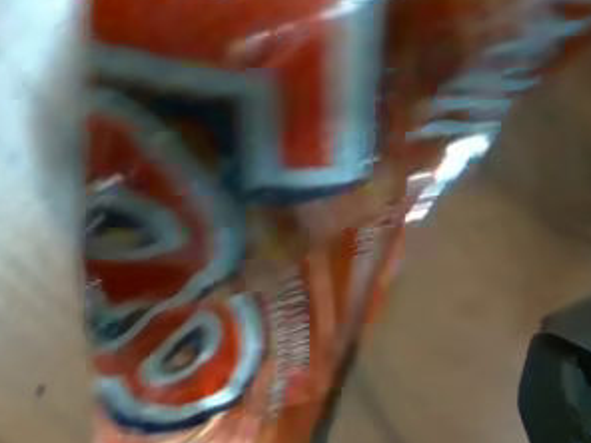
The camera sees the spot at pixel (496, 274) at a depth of 9.7 centimeters.
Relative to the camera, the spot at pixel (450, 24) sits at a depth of 7.2 centimeters.
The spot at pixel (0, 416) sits 16.7 centimeters from the camera.
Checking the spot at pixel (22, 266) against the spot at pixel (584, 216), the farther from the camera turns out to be the spot at pixel (22, 266).
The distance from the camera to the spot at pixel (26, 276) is 12.0 centimeters.
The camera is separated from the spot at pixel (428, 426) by 12.5 centimeters.
